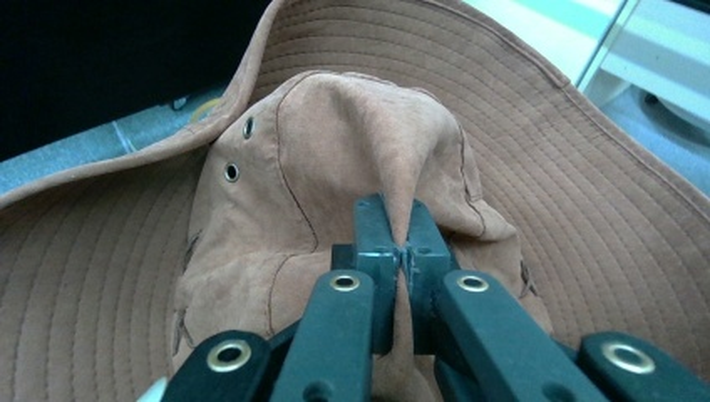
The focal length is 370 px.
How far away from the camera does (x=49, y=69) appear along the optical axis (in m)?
1.054

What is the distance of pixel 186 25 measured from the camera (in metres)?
1.229

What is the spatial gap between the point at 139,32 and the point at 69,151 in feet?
1.774

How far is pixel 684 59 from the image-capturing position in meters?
1.109

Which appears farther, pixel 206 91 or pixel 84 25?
pixel 206 91

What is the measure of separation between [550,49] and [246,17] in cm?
112.1

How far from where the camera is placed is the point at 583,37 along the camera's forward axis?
1226 mm

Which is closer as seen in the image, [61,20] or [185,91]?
[61,20]

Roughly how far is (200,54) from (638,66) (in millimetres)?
1525

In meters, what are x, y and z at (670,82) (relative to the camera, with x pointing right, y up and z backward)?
(1.022, 0.381, -1.169)

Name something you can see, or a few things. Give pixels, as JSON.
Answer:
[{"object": "cloth", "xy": [404, 220]}]

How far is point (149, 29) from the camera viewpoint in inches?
45.76

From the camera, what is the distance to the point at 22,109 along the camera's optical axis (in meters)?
1.083

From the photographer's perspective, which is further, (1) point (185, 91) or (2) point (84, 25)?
(1) point (185, 91)

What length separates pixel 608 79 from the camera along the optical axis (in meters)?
1.442

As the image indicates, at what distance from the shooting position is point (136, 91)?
50.81 inches

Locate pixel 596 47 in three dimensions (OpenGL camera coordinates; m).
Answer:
(0.820, 0.517, -1.221)

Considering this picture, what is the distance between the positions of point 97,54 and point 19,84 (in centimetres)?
21.9
